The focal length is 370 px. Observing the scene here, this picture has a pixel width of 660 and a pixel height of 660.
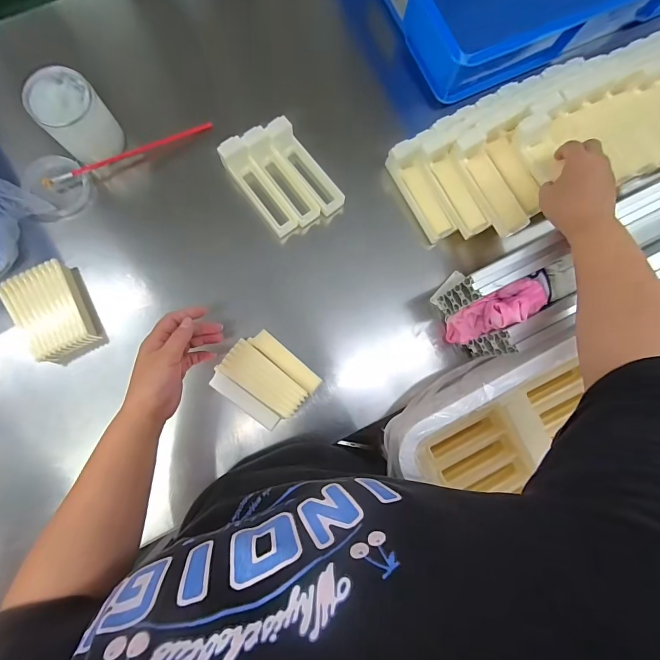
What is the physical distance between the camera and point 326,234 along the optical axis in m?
1.06

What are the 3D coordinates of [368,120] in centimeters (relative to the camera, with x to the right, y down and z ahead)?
(8.7, -47.0, 82.7)

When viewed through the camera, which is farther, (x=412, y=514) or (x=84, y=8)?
(x=84, y=8)

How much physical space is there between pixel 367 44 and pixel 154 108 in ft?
5.70

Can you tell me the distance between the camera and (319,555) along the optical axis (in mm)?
232

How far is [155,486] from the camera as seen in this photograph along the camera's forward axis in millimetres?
561

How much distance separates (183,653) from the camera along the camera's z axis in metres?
0.20

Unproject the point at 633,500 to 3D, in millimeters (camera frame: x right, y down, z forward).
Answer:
(167, 94, 203)

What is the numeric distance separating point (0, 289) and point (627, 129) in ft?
2.84

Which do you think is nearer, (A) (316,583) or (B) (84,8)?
(A) (316,583)

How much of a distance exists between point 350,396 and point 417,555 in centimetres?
86.7

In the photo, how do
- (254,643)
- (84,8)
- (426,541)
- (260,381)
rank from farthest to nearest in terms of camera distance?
(84,8), (260,381), (426,541), (254,643)

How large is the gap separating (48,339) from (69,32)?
1.84 metres

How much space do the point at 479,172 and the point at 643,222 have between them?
10.54 inches

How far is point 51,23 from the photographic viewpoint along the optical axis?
150.9 cm

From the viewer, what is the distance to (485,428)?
1.781 feet

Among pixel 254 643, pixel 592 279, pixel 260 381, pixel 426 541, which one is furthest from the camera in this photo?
pixel 260 381

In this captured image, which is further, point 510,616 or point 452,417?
point 452,417

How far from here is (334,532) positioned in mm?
247

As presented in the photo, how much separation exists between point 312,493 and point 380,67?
74.4cm

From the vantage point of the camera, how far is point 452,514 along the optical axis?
24.1 centimetres

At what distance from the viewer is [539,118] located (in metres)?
0.47

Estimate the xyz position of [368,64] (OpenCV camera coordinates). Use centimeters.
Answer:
(7.7, -52.1, 72.5)
